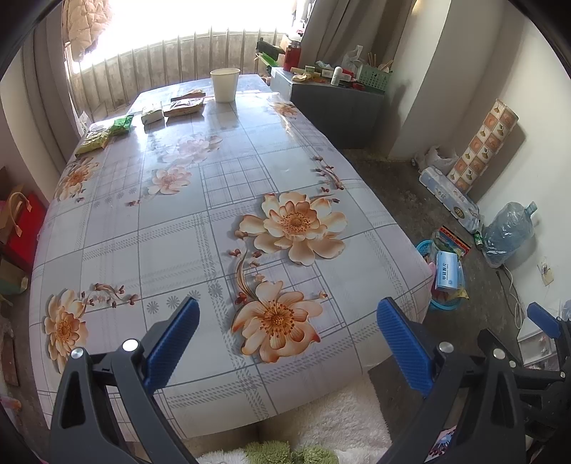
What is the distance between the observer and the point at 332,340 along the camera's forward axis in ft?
0.686

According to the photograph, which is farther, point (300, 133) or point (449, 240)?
point (449, 240)

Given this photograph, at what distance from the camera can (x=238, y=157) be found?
1.146ft

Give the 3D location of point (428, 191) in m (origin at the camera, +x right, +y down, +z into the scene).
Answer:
(0.919, -0.319, 1.170)

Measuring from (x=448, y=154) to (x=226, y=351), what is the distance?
5.876 ft

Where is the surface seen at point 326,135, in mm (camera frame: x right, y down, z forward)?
(231, -588, 1115)

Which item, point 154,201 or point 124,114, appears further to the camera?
point 124,114

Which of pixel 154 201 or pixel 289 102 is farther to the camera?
pixel 289 102

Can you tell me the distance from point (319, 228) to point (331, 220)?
0.076 feet

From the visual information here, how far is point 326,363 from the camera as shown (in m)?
0.198

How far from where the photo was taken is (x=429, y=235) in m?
0.963

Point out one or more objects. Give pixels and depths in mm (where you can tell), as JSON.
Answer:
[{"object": "flowered table", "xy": [214, 200], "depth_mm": 294}, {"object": "tan packet", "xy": [184, 107], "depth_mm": 415}, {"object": "yellow-green packet", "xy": [94, 140]}, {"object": "white paper cup", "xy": [225, 85], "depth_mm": 431}, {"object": "white packet", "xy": [152, 114], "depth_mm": 392}]

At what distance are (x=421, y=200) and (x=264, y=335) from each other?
1258 mm

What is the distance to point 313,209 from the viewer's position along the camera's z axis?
30.1cm

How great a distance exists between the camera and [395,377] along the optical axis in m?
0.598

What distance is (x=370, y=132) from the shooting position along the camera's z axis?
1158 millimetres

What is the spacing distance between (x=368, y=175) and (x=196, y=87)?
967 mm

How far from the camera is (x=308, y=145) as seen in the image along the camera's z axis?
0.389m
